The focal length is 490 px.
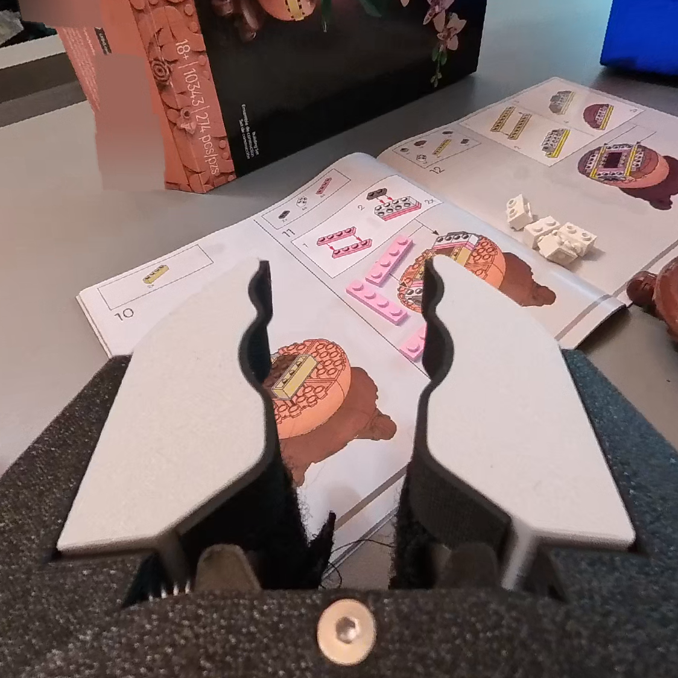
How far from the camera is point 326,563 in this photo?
0.160 metres

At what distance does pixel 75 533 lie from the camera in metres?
0.066

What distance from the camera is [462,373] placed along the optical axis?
3.44 inches

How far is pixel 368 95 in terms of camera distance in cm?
33.0

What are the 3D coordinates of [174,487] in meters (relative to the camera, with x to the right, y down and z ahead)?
(-0.023, 0.020, 0.071)

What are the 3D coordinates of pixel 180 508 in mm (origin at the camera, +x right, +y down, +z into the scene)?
(-21, 22, 69)

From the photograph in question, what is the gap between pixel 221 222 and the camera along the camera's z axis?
0.276 meters

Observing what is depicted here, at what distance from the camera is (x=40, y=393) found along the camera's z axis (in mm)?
207

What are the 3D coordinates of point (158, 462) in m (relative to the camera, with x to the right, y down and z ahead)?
(-0.027, 0.018, 0.075)

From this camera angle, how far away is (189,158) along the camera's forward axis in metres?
0.277

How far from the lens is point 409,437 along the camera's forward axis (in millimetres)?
186

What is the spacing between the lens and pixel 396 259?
0.239 metres

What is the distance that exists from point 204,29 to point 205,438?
0.240 meters
